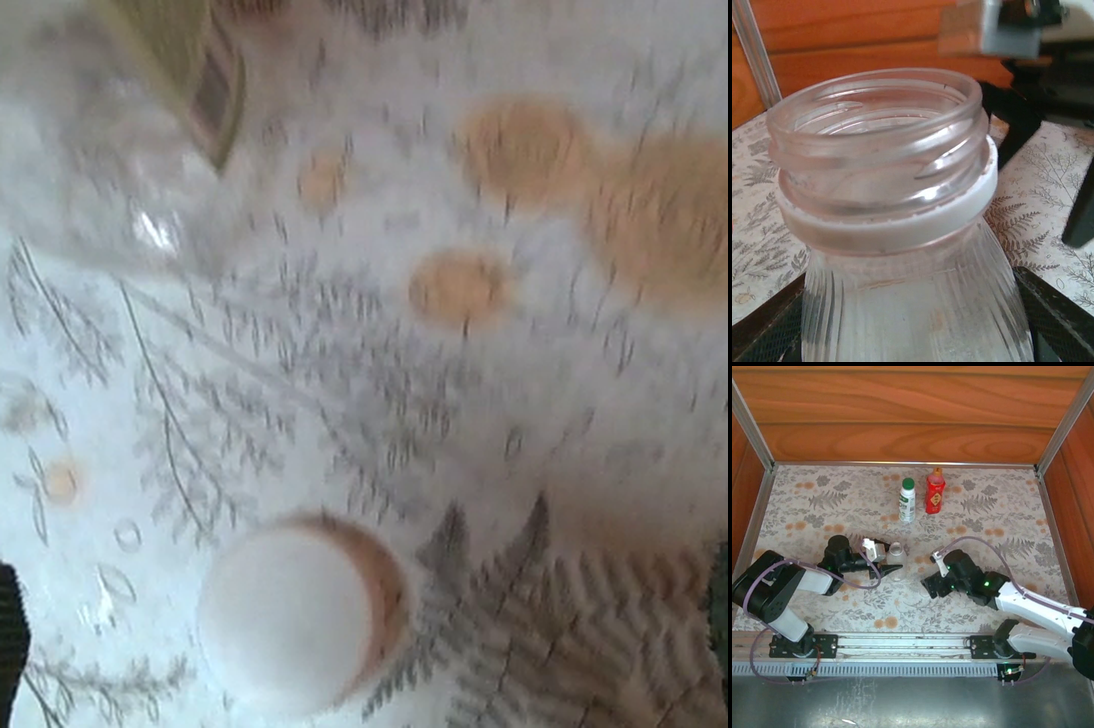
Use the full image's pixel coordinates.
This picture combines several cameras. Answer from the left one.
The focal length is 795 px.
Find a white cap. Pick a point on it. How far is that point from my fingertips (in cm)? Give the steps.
Where the fingertips would meet: at (367, 589), depth ~ 9.6 cm
White cap: at (287, 614), depth ~ 17.4 cm
Forward = object depth - fingertip depth = 17.4 - 9.6 = 7.8 cm
Right of the fingertips ~ -1.6 cm
Down from the fingertips ~ 3.2 cm
Distance = sqrt(forward**2 + right**2 + down**2) = sqrt(7.8**2 + (-1.6)**2 + 3.2**2) = 8.6 cm
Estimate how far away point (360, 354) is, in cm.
18.9
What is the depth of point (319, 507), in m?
0.181
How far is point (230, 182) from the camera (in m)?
0.206
